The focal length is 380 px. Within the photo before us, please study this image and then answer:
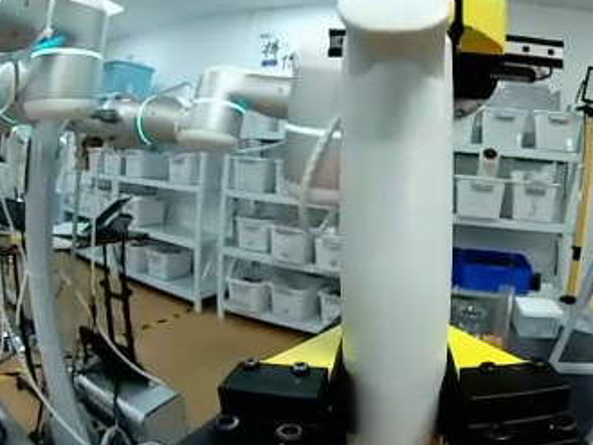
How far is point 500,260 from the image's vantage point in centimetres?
227.2

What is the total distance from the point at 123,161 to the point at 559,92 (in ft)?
12.35

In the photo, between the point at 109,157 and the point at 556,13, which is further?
the point at 109,157

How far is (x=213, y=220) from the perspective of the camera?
315.6cm

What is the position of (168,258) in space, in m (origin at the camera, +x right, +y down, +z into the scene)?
(-1.132, 0.320, 3.194)

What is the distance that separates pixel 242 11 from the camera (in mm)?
3269

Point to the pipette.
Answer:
[393,240]

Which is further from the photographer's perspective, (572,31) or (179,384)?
(572,31)

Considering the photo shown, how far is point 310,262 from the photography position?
244.3 centimetres

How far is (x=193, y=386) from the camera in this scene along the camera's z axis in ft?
6.07

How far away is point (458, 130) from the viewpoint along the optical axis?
2.10 metres

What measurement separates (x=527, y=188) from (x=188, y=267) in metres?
2.83

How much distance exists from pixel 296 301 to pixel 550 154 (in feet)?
6.06

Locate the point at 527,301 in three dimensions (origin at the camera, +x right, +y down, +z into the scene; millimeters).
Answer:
(562, 212, 810)

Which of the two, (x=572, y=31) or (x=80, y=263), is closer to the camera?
(x=572, y=31)

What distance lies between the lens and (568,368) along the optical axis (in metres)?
0.54

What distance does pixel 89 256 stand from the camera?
3.77 m

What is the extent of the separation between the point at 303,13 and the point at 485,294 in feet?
8.80
